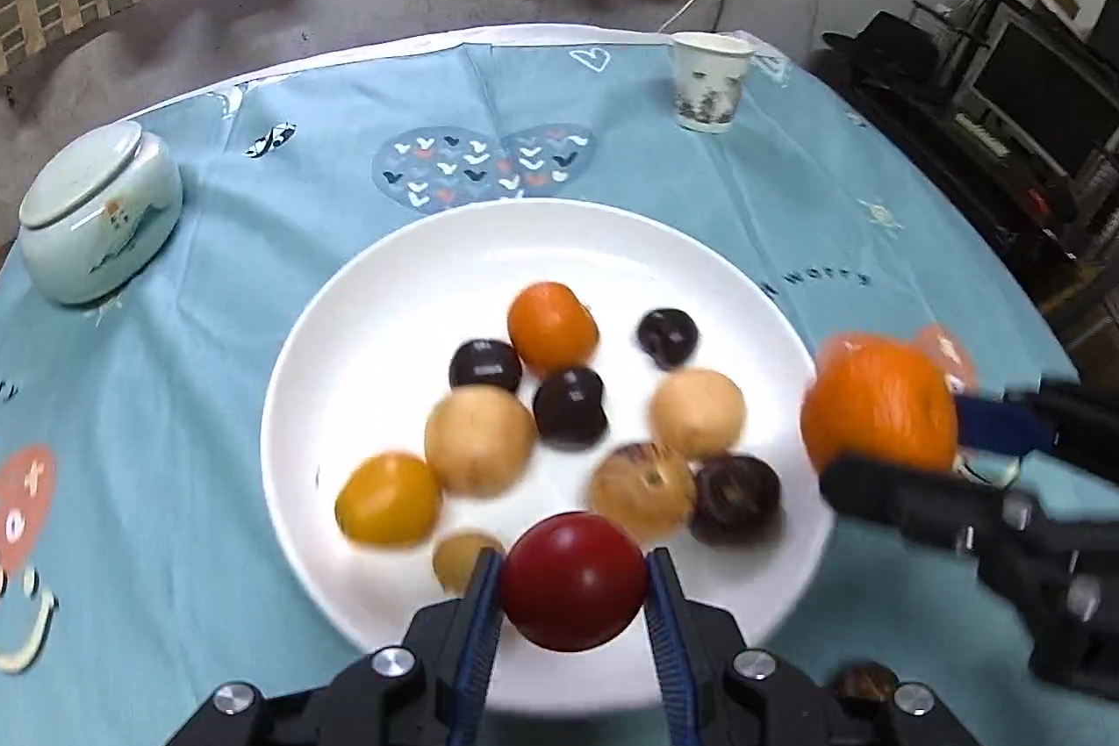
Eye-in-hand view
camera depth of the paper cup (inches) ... 14.0
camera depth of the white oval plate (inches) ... 9.4
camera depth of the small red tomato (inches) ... 4.2
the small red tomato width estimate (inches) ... 1.2
